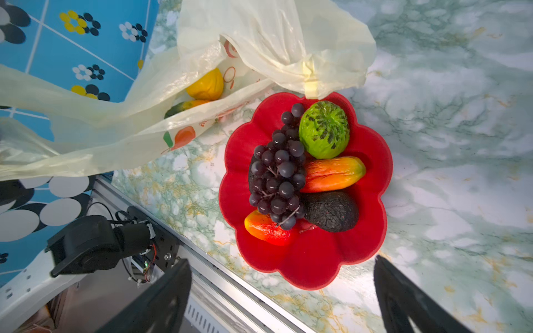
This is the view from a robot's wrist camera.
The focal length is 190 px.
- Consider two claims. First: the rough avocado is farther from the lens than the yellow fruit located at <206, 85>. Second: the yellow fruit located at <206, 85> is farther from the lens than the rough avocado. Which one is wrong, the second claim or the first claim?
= the first claim
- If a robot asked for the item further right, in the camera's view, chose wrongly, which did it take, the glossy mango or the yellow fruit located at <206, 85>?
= the yellow fruit
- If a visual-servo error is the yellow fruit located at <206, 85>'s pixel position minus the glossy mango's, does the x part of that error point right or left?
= left
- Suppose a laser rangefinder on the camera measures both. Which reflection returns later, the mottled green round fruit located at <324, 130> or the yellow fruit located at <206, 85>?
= the yellow fruit
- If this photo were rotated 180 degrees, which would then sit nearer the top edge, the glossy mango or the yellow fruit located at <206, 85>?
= the glossy mango
